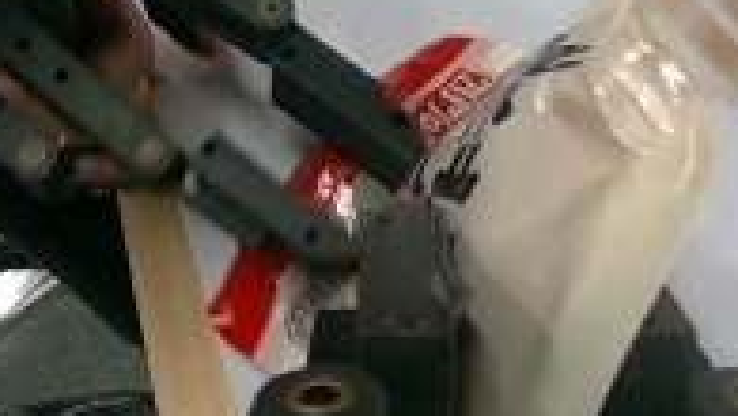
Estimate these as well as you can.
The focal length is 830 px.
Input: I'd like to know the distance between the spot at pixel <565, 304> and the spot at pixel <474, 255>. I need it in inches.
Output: 0.6 inches
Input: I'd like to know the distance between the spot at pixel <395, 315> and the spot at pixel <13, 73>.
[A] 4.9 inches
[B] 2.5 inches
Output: A
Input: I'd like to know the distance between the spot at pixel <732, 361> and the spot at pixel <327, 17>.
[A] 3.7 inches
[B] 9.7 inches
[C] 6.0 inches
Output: C
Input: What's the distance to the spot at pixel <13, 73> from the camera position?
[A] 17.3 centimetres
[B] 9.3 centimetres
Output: A
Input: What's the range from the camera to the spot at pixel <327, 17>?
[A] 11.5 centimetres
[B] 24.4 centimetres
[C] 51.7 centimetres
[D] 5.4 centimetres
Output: B
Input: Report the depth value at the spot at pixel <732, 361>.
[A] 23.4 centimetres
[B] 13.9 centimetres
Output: B
